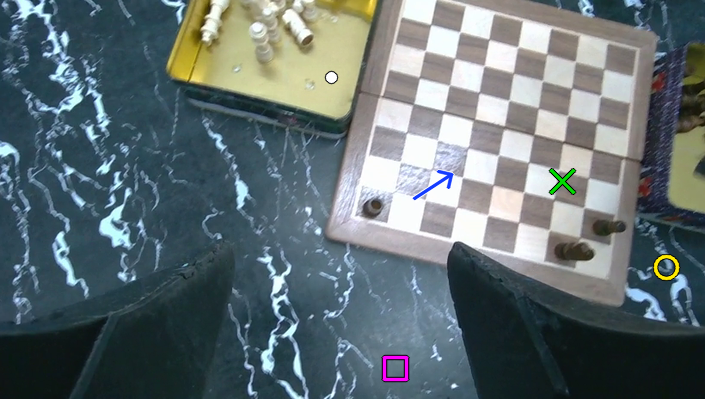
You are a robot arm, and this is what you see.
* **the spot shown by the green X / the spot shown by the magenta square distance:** 24 centimeters.
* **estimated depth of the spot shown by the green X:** 36 centimeters.
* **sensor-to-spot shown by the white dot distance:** 39 centimeters.
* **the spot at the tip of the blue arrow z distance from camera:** 36 centimeters.
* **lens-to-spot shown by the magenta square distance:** 35 centimeters.
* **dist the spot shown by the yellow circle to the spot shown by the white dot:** 40 centimeters.
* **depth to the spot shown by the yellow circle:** 38 centimeters.
